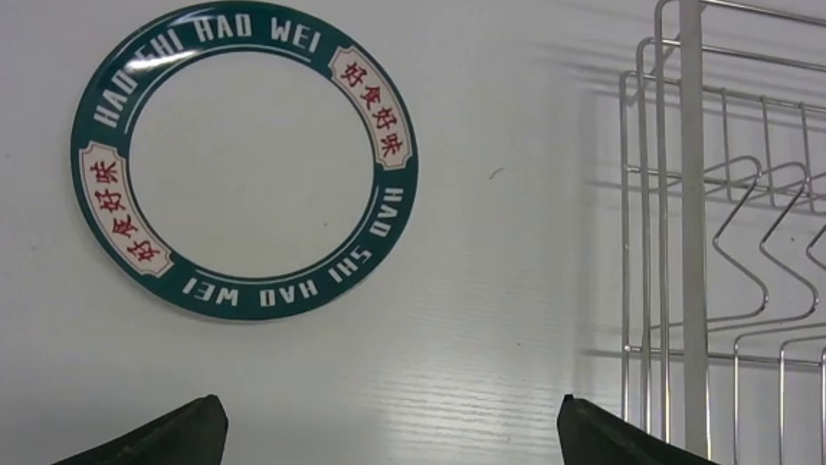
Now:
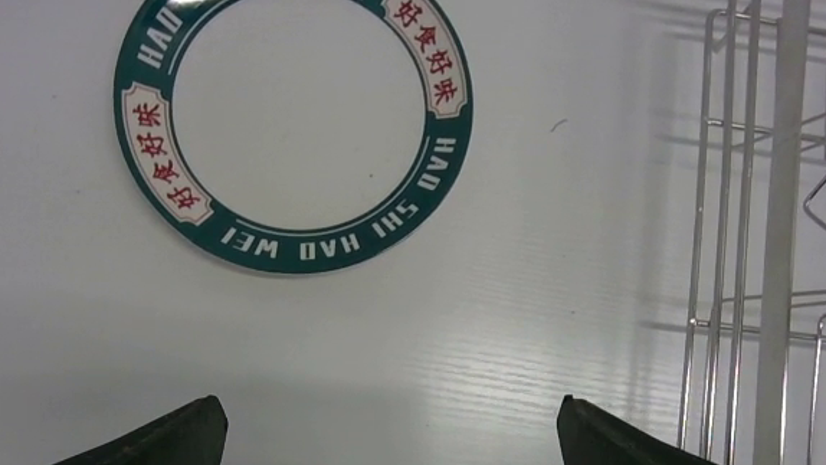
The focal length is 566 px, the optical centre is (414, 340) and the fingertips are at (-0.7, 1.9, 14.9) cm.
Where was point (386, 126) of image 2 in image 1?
[337, 178]
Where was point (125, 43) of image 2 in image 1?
[81, 105]
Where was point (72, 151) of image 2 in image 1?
[29, 209]
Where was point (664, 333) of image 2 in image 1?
[601, 359]
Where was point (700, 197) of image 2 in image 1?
[625, 236]
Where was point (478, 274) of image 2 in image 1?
[430, 313]
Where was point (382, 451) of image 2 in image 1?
out of view
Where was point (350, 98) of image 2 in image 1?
[302, 153]
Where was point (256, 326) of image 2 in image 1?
[220, 372]
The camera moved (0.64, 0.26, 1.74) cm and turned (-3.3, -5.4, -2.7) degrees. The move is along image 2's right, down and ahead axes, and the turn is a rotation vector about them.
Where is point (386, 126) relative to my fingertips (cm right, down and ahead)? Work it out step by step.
Same point in image 1: (337, 178)
Lens distortion: small, but the shift is too small to rely on once the turn is undone
Depth by eye ~ 30.4 cm
Right of the camera = (x - centre x) * depth / focal length = (386 - 414) * 30.4 / 566 = -1.5 cm
Down from the camera = (y - centre y) * depth / focal length = (126 - 340) * 30.4 / 566 = -11.5 cm
Offset = (right, down, depth) - fingertips = (-1.5, -11.5, 30.4) - (-0.7, 1.9, 14.9) = (-0.8, -13.4, 15.5) cm
Between the fingers? no
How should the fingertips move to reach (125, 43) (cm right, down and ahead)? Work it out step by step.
Same point in image 1: (81, 105)
Lens distortion: small
With the camera's turn undone = (81, 105) rotated by (3.3, 5.4, 2.7) degrees = (153, 64)
Shift in x = 153 - 125 = 28 px
Pixels from centre = 153 - 414 = -261 px
Depth = (focal length * move right - pixels from centre * move ahead) / shift = (566 * 0.64 - (-261) * 1.74) / 28 = (362.24 - (-454.14)) / 28 = 816.38 / 28 = 29.2 cm
Right of the camera ~ -15.1 cm
Down from the camera ~ -15.6 cm
Offset = (right, down, depth) - fingertips = (-15.1, -15.6, 29.2) - (-0.7, 1.9, 14.9) = (-14.4, -17.5, 14.3) cm
Between the fingers? no
